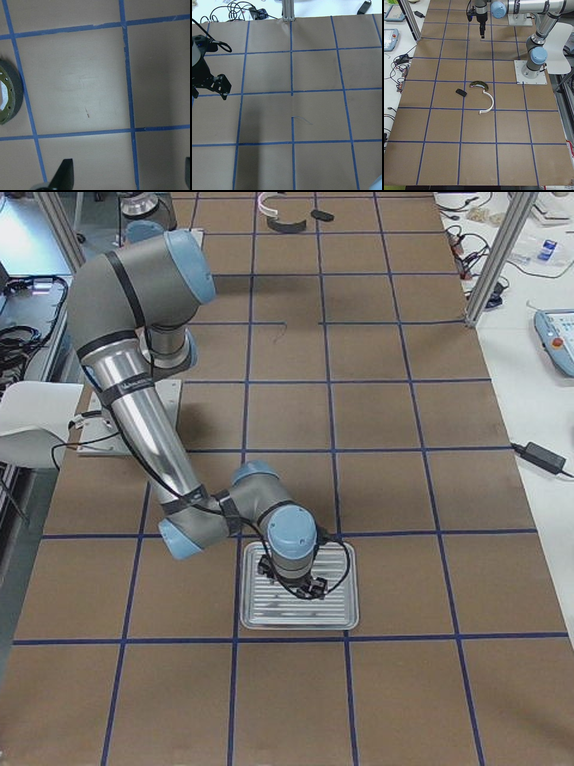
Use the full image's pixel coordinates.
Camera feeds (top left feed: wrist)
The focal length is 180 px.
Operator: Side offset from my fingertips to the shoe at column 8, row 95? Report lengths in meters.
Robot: Should be 0.252 m left.
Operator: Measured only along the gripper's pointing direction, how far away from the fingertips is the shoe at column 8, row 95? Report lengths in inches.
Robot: Estimated 10.0 in.
